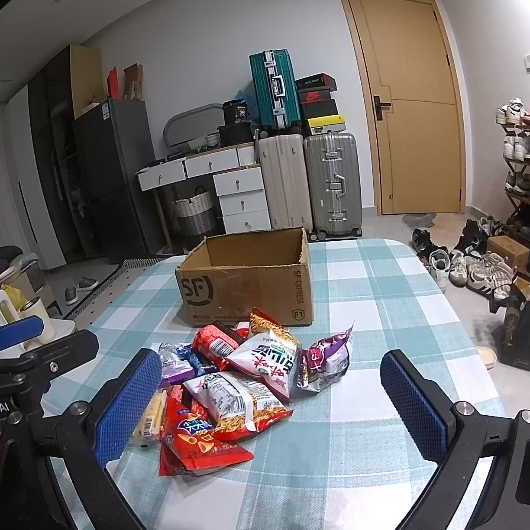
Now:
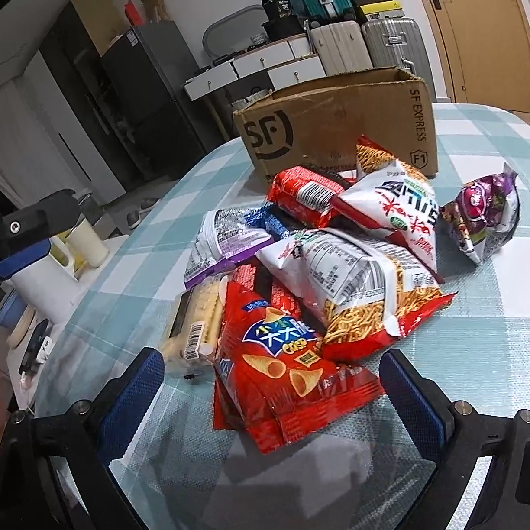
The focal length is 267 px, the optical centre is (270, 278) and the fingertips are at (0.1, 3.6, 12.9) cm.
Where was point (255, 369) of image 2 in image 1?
[183, 440]
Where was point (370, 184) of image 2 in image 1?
[252, 345]
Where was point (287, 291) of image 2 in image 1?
[200, 404]
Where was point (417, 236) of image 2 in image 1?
[275, 377]
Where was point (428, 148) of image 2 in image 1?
[305, 307]
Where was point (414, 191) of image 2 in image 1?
[277, 351]
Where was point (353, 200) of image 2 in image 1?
[238, 359]
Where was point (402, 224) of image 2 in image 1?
[265, 372]
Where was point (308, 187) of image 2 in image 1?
[216, 342]
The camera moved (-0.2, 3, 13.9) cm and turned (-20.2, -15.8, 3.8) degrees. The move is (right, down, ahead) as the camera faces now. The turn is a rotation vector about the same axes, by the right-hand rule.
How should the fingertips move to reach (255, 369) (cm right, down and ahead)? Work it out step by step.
Same point in image 1: (183, 440)
Lens distortion: too large to triangulate
Depth ≈ 9.3 cm
Right of the camera = (x − centre x) × depth ÷ focal length = (255 − 270) × 9.3 ÷ 267 = -0.5 cm
Down from the camera = (y − centre y) × depth ÷ focal length = (369 − 278) × 9.3 ÷ 267 = 3.2 cm
From the fingertips = (right, down, depth) − fingertips = (-0.5, 3.2, 9.3) − (0.1, 3.6, 12.9) = (-0.6, -0.4, -3.6) cm
Would the fingertips close on that exact spot? maybe
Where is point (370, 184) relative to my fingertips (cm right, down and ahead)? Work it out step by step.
Same point in image 1: (252, 345)
Lens distortion: too large to triangulate
Depth ≈ 15.4 cm
Right of the camera ≈ 6.4 cm
Down from the camera ≈ -6.0 cm
From the fingertips = (right, down, depth) − fingertips = (6.4, -6.0, 15.4) − (0.1, 3.6, 12.9) = (6.3, -9.6, 2.5) cm
Would the fingertips close on that exact spot? no
